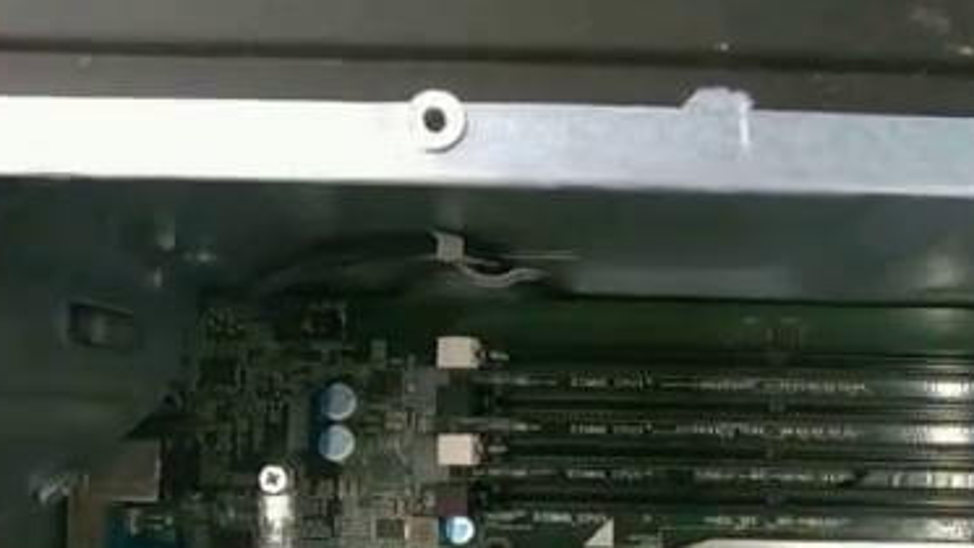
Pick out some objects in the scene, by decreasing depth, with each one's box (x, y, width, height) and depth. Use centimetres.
- cylindrical capacitor: [316, 381, 44, 42], 22.3 cm
- cylindrical capacitor: [316, 425, 42, 39], 22.2 cm
- cylindrical capacitor: [441, 514, 37, 34], 22.2 cm

